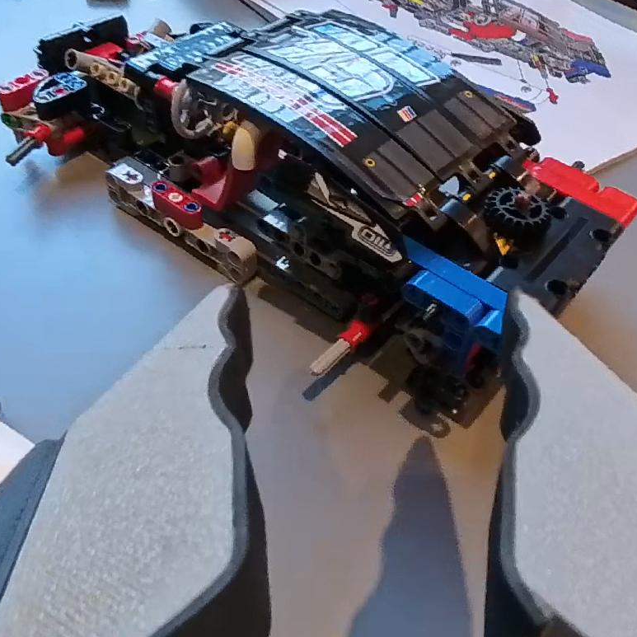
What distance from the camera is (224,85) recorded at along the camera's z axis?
21.2cm

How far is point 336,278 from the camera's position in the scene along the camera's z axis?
0.777 feet

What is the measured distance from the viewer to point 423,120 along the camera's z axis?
0.21 meters

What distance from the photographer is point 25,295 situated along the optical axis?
24.4 cm

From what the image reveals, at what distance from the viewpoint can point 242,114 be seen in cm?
21.1
